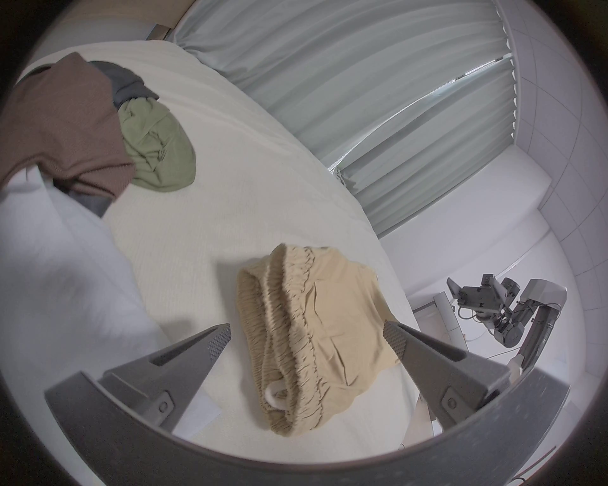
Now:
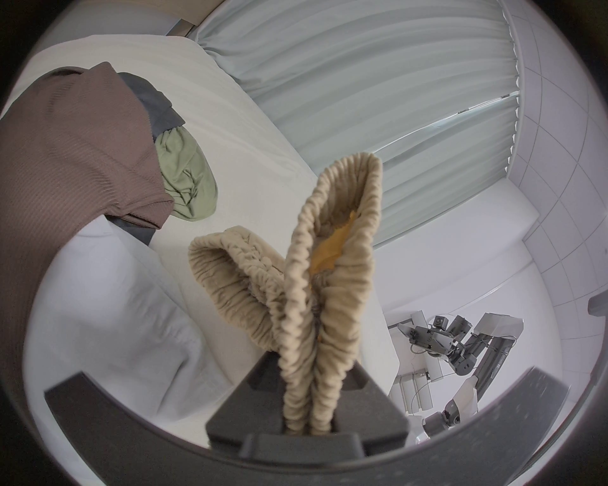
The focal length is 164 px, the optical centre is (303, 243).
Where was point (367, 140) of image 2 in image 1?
[367, 116]
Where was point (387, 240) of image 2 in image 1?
[401, 221]
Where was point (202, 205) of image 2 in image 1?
[173, 170]
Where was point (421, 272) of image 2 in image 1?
[439, 252]
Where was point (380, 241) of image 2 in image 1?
[393, 223]
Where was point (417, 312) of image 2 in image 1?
[439, 293]
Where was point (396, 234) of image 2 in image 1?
[409, 215]
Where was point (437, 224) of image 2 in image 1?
[450, 199]
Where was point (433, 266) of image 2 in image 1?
[451, 244]
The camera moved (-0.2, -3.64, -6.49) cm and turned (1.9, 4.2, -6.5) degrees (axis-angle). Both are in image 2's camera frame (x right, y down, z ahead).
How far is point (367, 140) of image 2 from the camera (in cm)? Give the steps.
In image 1: (367, 116)
Lens distortion: too large to triangulate
Estimated depth ~ 106.4 cm
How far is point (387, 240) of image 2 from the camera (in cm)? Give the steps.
In image 1: (401, 221)
Lens distortion: too large to triangulate
Estimated depth ~ 213.9 cm
